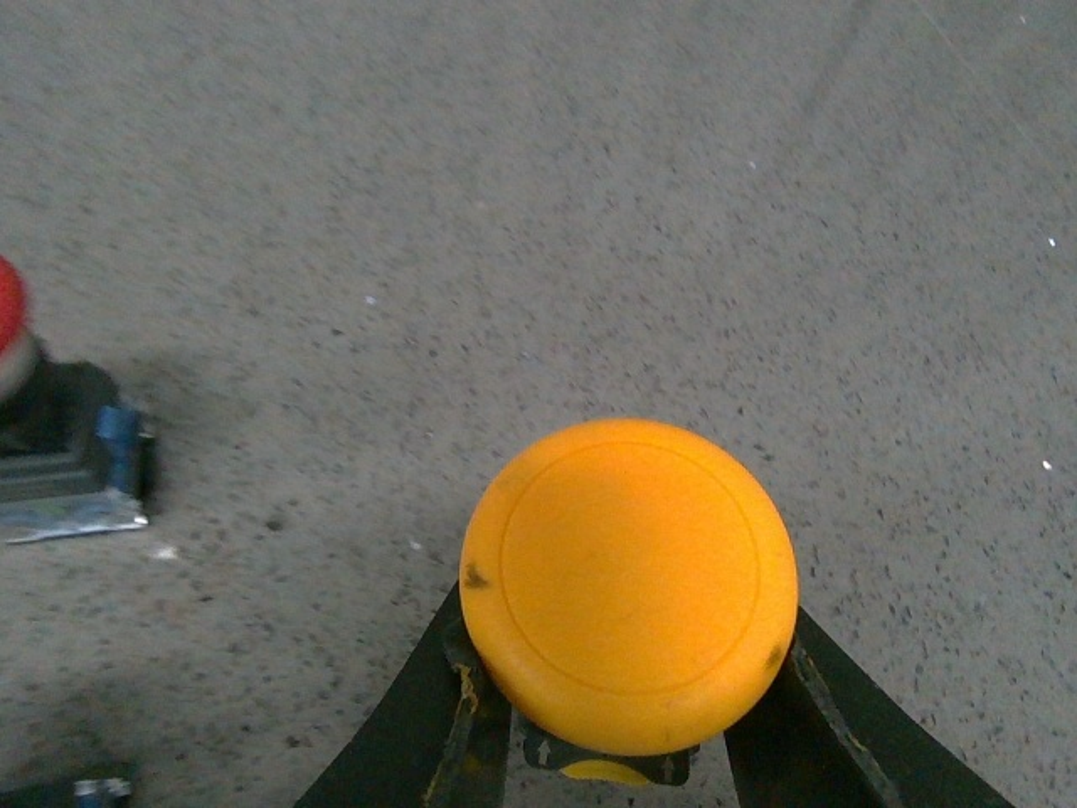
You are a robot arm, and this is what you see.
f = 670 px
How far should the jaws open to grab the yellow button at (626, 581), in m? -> About 0.04 m, judging by the image.
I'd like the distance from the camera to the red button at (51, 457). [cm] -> 14 cm or so.
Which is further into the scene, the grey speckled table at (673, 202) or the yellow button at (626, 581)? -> The grey speckled table is the farther one.
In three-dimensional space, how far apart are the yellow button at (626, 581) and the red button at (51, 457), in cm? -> Looks like 13 cm.
